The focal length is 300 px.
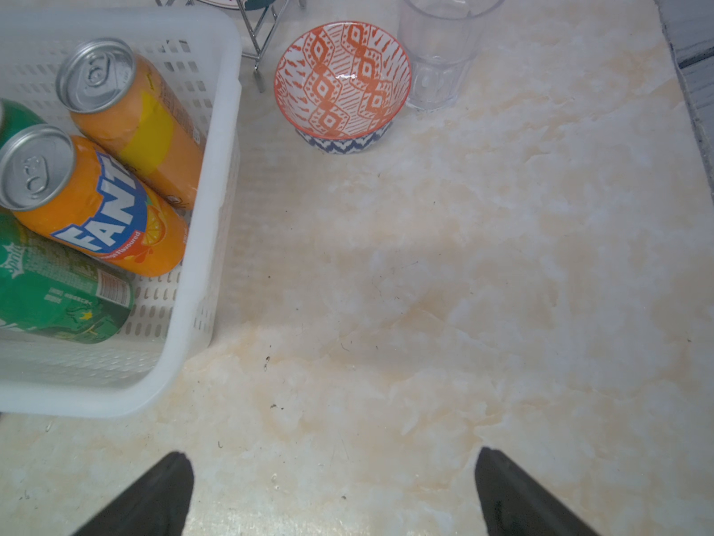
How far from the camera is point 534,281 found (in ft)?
0.863

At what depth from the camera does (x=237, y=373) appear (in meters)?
0.244

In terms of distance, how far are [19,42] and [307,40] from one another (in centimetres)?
23.7

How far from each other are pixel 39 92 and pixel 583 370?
1.719 ft

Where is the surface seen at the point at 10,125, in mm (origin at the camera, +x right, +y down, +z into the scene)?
(-215, -82, 173)

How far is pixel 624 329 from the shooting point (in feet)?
0.826

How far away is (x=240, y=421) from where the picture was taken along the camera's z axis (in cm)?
23.3

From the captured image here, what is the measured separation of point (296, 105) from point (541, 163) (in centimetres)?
23.3

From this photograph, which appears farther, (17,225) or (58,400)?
(17,225)

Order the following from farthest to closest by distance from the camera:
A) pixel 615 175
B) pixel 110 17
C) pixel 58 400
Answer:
pixel 615 175, pixel 110 17, pixel 58 400

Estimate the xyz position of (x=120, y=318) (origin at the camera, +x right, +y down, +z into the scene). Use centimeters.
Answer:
(-20.0, 3.9, 23.7)

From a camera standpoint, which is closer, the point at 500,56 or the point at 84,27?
the point at 84,27

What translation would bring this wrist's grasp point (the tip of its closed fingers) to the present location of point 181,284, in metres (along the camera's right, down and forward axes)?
(-0.091, -0.046, 0.066)

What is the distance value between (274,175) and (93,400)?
21.9cm

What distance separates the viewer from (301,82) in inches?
11.35

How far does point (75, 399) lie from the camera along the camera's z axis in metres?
0.142

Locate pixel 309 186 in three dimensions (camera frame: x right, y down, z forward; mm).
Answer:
(-47, -73, 291)

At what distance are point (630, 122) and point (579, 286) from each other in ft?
0.533

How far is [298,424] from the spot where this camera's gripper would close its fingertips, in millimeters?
159

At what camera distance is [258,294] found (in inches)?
10.33

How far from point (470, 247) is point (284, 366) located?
187mm

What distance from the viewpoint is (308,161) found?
0.977 ft

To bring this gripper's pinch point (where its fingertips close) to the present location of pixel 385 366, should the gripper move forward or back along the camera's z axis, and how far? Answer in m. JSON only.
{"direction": "forward", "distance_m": 0.152}

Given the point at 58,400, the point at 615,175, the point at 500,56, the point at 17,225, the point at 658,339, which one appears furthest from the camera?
the point at 500,56

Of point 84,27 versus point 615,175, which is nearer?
point 84,27

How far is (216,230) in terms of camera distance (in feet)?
0.557

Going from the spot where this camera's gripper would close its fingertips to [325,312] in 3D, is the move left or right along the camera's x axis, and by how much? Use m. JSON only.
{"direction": "left", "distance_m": 0.022}
